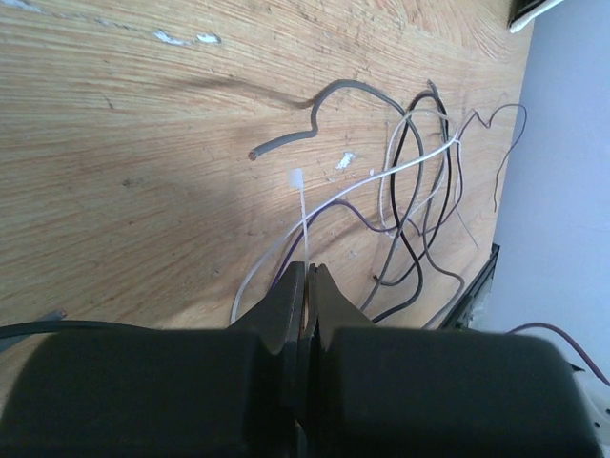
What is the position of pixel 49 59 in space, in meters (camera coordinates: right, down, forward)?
(-0.063, -0.041, 0.090)

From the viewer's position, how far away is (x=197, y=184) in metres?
0.133

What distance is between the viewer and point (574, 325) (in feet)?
2.301

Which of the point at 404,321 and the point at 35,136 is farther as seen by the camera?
the point at 404,321

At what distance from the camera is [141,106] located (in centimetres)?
11.1

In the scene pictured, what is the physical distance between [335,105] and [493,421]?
0.588 ft

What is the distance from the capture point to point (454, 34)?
0.304m

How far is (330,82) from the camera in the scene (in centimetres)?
18.3

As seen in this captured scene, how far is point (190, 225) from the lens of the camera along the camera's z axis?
13.5 centimetres

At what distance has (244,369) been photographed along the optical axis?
0.033 m

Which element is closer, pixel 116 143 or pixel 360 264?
pixel 116 143

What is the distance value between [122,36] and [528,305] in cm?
83.6

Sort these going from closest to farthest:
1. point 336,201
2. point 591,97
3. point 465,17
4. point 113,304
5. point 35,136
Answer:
1. point 35,136
2. point 113,304
3. point 336,201
4. point 465,17
5. point 591,97

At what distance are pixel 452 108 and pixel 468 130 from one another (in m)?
0.071

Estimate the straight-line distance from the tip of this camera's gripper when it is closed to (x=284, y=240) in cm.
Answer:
3.4

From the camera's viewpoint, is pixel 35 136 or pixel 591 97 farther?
pixel 591 97

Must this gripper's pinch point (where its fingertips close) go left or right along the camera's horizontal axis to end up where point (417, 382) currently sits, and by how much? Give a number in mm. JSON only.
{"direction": "right", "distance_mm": 16}

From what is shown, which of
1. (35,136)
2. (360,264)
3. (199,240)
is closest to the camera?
(35,136)

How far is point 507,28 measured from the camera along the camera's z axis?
1.419ft

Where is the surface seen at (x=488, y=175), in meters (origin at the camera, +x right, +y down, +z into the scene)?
(0.256, -0.077, 0.519)

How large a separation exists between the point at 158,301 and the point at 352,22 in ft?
0.525

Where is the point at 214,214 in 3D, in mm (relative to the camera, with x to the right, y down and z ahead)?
(-35, -6, 143)

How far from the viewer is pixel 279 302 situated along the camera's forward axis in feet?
0.322

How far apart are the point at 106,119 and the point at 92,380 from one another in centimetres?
9.2

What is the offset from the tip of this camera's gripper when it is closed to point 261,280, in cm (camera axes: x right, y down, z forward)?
(-1.4, 0.5, 2.5)

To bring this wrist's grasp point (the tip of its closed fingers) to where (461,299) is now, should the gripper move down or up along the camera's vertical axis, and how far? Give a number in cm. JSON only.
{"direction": "down", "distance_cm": 8.6}
